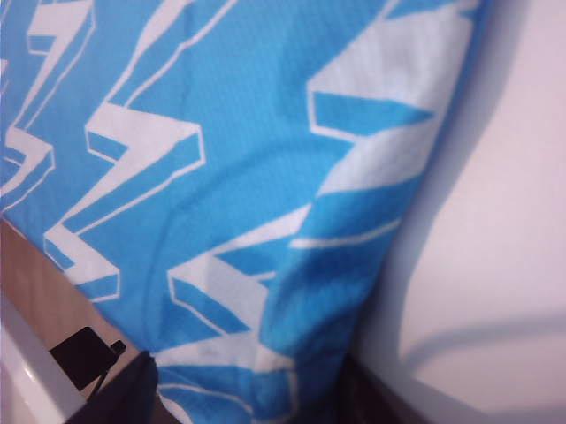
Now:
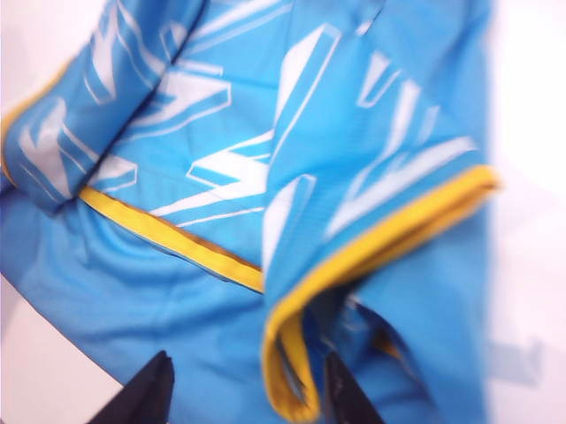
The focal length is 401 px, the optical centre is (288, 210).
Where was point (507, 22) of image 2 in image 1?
out of view
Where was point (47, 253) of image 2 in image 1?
out of view
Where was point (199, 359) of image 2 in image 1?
out of view
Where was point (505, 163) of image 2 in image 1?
out of view
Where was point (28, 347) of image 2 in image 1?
out of view
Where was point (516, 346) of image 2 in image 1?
out of view
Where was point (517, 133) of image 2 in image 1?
out of view
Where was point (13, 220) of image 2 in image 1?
out of view
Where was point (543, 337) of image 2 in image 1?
out of view
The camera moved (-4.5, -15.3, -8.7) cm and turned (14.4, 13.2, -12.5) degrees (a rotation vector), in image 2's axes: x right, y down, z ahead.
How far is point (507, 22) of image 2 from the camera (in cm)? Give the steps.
In image 1: out of view, so can't triangulate
Depth ≈ 20.3 cm
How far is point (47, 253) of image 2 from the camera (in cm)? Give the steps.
In image 1: out of view, so can't triangulate
Depth ≈ 31.3 cm
